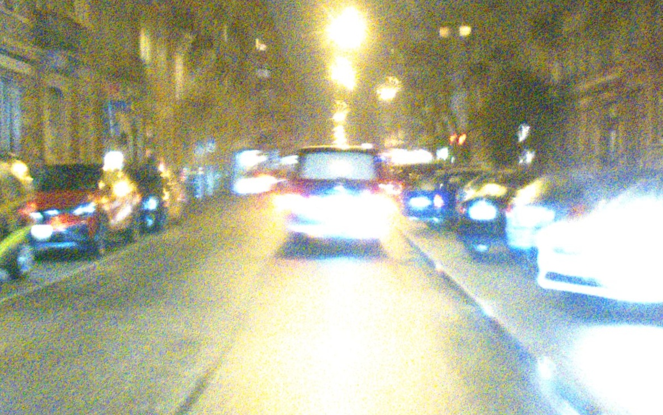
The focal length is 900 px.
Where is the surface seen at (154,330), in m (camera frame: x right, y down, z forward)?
(-1.70, 1.12, 8.82)

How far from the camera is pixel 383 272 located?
13892 millimetres

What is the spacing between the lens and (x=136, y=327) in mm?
8508

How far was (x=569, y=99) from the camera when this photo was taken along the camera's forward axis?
45193 millimetres

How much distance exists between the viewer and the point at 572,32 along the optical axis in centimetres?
4453

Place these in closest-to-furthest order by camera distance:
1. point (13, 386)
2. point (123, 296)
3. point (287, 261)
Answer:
1. point (13, 386)
2. point (123, 296)
3. point (287, 261)

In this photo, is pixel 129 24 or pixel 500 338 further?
pixel 129 24

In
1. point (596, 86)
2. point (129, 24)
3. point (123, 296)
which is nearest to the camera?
point (123, 296)

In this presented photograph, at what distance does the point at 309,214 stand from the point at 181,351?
355 inches

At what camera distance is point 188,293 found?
37.4 ft

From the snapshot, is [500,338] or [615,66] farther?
[615,66]

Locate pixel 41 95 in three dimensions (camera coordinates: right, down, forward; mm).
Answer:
(-7831, -2878, 24532)

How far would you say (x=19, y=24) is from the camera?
22.8 meters

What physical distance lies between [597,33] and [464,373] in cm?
3558

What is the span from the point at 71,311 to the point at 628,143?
102ft

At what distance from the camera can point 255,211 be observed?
53567 mm

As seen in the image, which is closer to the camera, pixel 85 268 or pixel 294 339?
pixel 294 339

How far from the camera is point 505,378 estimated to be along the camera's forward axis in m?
6.83

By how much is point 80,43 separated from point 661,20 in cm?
2099

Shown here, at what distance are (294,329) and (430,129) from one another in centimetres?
6507

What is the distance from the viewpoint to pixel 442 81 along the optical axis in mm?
66024

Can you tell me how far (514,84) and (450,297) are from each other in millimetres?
36025

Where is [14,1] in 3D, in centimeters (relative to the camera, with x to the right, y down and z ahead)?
(-785, -486, 2243)
